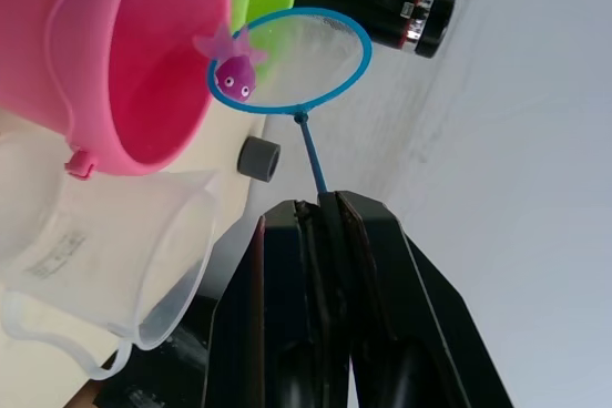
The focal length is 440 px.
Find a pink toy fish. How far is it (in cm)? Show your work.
Position in the image: (236, 58)
Opposite edges: (219, 29), (253, 89)
Span in pixels = sqrt((253 - 219)**2 + (89 - 29)**2) = 69 px
True span ~ 2.9 cm
Distance = focal length * true span / span in pixels = 440 * 2.9 / 69 = 18.5 cm
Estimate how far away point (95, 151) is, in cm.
16.7
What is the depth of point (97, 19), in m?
0.126
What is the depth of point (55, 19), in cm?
13.1
